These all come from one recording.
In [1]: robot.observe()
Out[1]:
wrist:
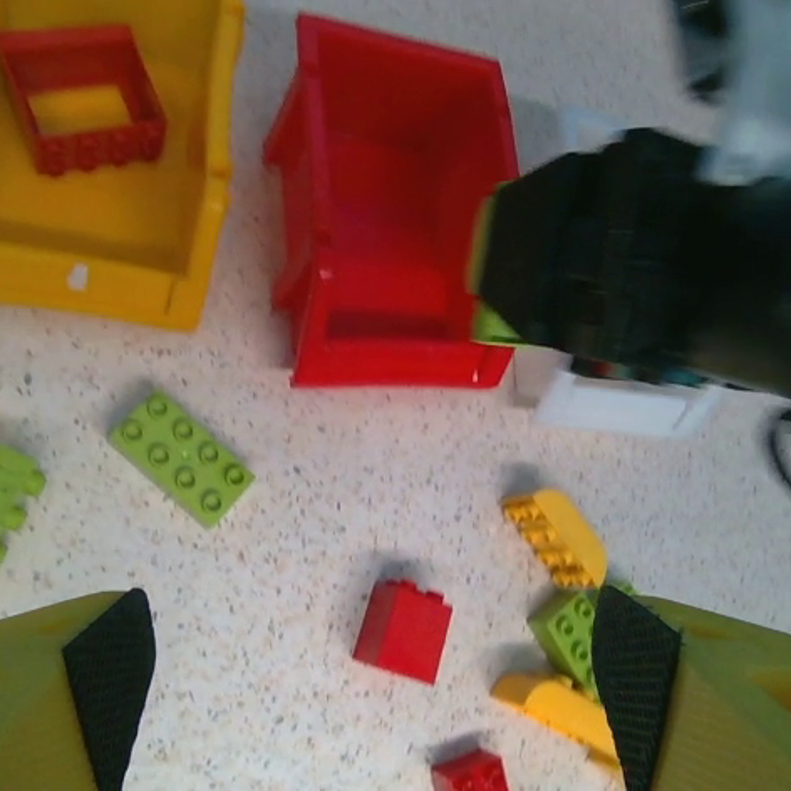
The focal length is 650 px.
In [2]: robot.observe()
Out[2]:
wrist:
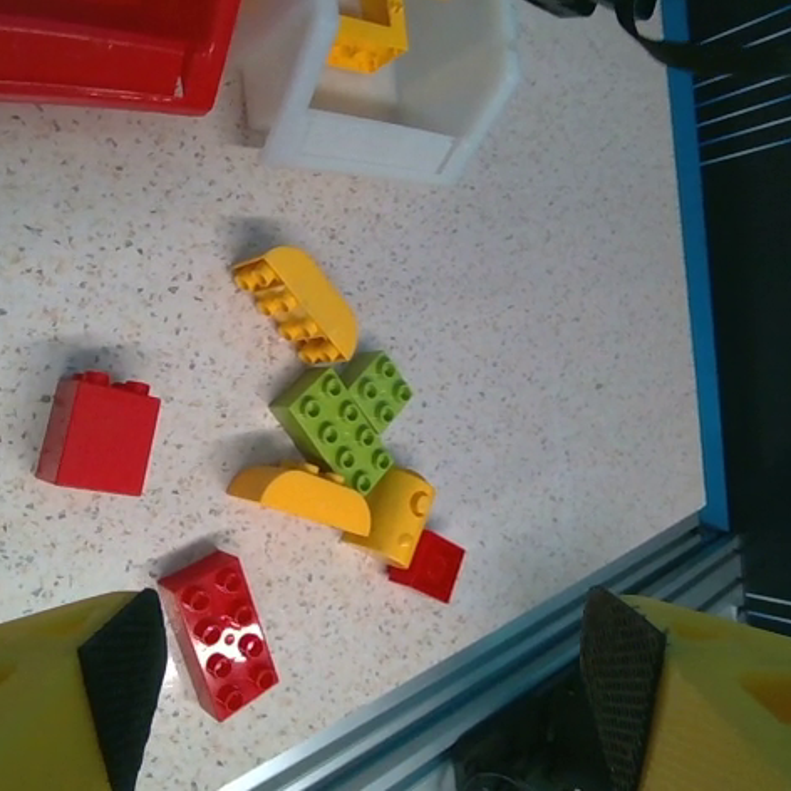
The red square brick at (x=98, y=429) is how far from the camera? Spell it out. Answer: Two hundred thirty-seven millimetres.
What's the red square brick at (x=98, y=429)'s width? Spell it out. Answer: Forty-one millimetres.
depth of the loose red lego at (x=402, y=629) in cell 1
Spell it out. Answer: Three hundred nine millimetres.
